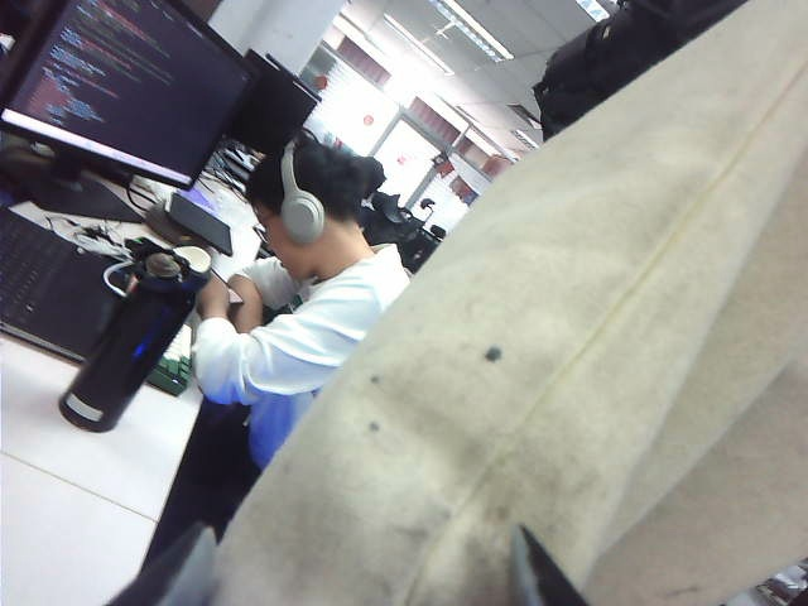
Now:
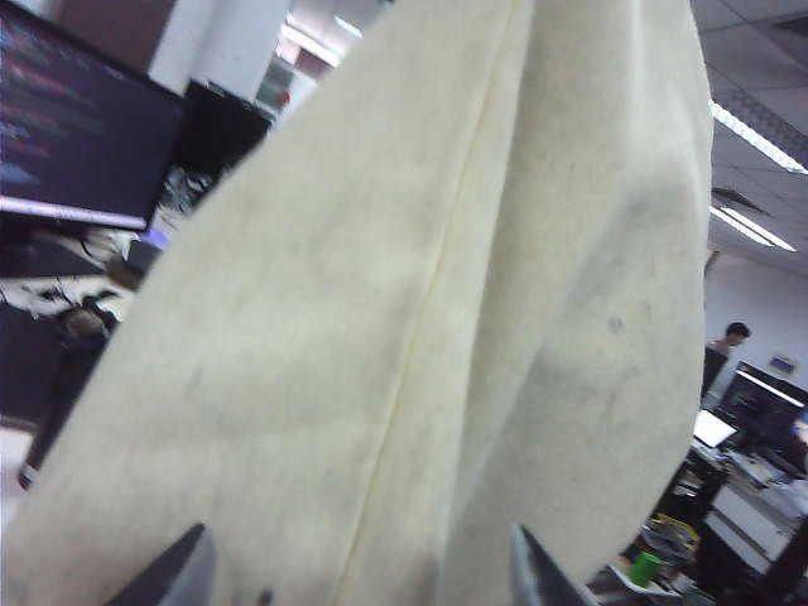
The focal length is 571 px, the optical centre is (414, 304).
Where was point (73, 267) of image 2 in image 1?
[117, 211]
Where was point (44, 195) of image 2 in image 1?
[106, 136]
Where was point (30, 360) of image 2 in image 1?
[76, 294]
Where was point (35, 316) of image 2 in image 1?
[81, 250]
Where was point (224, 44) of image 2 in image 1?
[279, 21]
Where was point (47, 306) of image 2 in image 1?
[90, 242]
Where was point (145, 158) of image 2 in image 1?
[204, 118]
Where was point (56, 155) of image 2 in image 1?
[124, 100]
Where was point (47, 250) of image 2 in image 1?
[93, 190]
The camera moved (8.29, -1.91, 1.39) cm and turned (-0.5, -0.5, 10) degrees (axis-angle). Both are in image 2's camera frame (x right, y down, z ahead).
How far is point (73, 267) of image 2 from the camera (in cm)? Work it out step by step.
In image 1: (117, 211)
Lens distortion: small
Corrected for the turn = (117, 211) rotated by (0.5, 0.5, -10) degrees = (111, 259)
Shift in x = 111 - 73 = 38 px
Pixels from centre = 111 - 414 = -303 px
Depth = (focal length * move right - pixels from centre * move ahead) / shift = (571 * 8.29 - (-303) * 1.39) / 38 = (4733.59 - (-421.17)) / 38 = 5154.76 / 38 = 135.7 cm
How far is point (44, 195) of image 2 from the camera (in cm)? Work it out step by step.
In image 1: (106, 136)
Lens distortion: small
Corrected for the turn = (106, 136) rotated by (0.5, 0.5, -10) degrees = (87, 187)
Shift in x = 87 - 44 = 43 px
Pixels from centre = 87 - 414 = -327 px
Depth = (focal length * move right - pixels from centre * move ahead) / shift = (571 * 8.29 - (-327) * 1.39) / 43 = (4733.59 - (-454.53)) / 43 = 5188.12 / 43 = 120.7 cm
